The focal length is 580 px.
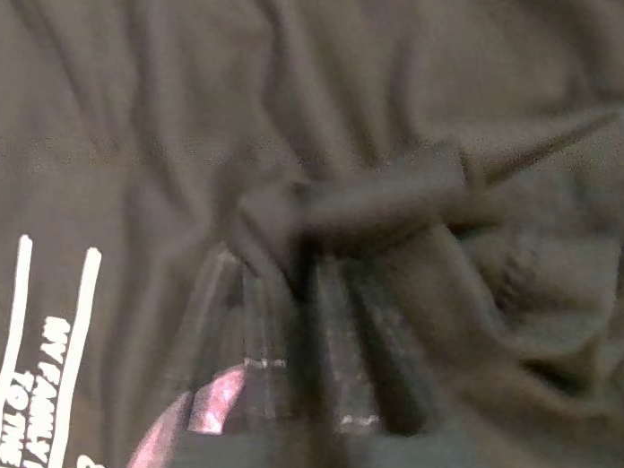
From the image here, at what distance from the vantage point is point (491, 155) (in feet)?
0.54

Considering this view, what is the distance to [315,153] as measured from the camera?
182mm

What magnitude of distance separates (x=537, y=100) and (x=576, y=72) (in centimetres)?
1.5

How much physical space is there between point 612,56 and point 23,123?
0.589 ft

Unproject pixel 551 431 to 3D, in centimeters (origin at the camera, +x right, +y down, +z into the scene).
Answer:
(6.5, 5.4, 16.5)

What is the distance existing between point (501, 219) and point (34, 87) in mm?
148

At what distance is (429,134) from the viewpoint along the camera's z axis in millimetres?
183

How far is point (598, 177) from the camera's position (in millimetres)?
167

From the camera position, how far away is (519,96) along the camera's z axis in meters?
0.18

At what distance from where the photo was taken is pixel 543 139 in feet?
0.55

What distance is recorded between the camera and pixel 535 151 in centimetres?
16.8

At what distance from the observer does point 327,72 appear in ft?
0.59

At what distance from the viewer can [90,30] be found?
178 millimetres

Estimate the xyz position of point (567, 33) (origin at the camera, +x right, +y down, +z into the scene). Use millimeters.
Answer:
(75, -59, 185)

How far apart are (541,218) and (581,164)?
0.02 meters

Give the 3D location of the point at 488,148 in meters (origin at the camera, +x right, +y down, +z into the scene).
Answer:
(0.046, -0.023, 0.163)
